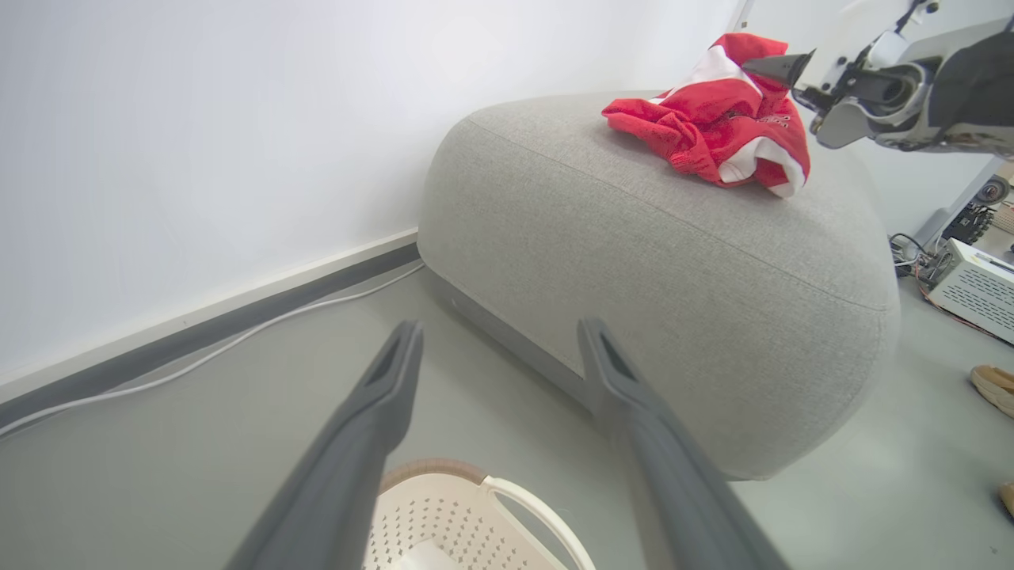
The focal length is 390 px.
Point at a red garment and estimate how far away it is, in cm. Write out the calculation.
Position in the image: (714, 127)
Endpoints: (699, 177), (725, 34)
Size in the image = √((725 - 699)² + (177 - 34)²) = 145 px
Actual size ≈ 15.0 cm
Depth = focal length × actual size / size in the image = 390 × 15.0 / 145 = 40.3 cm
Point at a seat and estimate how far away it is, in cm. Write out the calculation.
Position in the image: (633, 261)
Endpoints: (448, 133), (886, 368)
Size in the image = √((886 - 448)² + (368 - 133)²) = 497 px
Actual size ≈ 53.8 cm
Depth = focal length × actual size / size in the image = 390 × 53.8 / 497 = 42.2 cm
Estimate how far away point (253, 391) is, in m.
0.51
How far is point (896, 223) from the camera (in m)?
1.35
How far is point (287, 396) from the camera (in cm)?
51.1
